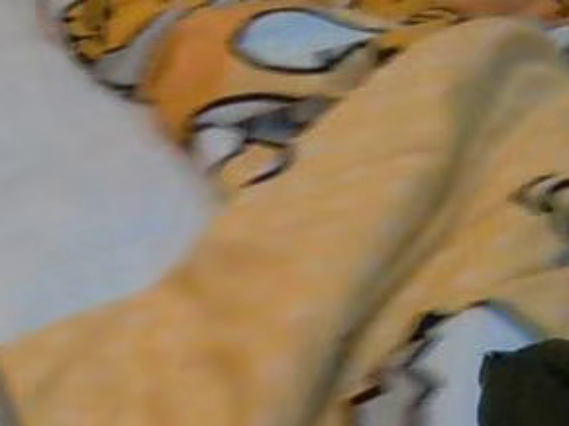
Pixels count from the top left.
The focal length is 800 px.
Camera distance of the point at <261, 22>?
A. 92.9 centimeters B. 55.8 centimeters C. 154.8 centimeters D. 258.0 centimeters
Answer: B
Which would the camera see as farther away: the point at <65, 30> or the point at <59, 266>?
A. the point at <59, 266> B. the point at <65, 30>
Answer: B
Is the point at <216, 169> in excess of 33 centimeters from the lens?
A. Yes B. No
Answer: A
